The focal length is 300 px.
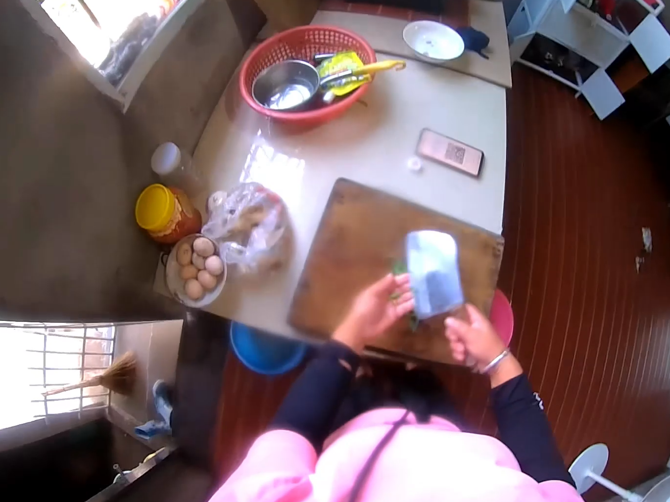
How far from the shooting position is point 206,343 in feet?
4.080

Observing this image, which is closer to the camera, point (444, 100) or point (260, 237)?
point (260, 237)

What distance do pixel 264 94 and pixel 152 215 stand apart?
40.0 cm

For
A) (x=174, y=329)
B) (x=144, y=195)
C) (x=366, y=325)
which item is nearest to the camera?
(x=366, y=325)

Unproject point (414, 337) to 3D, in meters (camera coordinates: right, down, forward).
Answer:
(0.153, 0.170, 0.559)

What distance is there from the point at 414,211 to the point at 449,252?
6.01 inches

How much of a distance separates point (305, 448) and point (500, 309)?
2.753ft

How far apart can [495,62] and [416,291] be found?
756mm

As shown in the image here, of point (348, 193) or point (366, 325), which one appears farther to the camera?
point (348, 193)

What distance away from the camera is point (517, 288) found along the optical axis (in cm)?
125.7

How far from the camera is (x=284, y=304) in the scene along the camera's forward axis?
653 mm

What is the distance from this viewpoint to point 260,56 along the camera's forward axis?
66.9cm

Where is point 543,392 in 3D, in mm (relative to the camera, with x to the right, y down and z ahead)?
(1047, 741, 1142)

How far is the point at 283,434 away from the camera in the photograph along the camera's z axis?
30.1 cm

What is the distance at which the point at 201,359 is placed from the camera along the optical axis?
1242 mm

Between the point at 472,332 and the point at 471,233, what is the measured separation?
0.816 ft

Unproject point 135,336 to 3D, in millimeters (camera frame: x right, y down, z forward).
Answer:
(-1239, 516, 1500)

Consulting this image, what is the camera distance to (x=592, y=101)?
1.257 metres

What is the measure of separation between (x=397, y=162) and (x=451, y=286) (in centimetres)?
34.6

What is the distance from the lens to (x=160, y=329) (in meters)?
1.423

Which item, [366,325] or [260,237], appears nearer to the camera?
[366,325]

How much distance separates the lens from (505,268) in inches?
51.04

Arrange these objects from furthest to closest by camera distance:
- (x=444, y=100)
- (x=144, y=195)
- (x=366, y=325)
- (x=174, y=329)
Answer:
1. (x=174, y=329)
2. (x=444, y=100)
3. (x=144, y=195)
4. (x=366, y=325)
